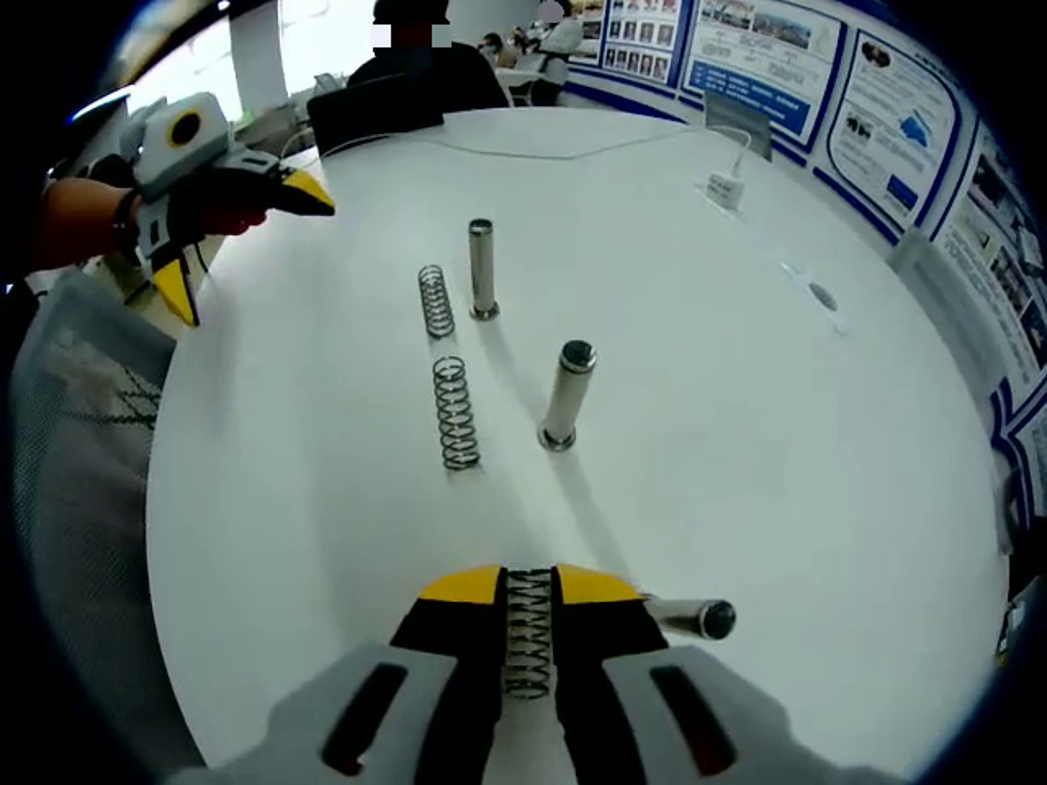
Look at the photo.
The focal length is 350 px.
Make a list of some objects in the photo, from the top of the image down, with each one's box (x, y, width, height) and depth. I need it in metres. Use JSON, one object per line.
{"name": "white power adapter", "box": [707, 172, 37, 39], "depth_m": 0.290}
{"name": "silver metal pin", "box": [468, 219, 33, 102], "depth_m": 0.182}
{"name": "silver metal pin", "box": [538, 340, 59, 111], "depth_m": 0.139}
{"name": "silver metal pin", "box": [646, 597, 90, 44], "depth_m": 0.065}

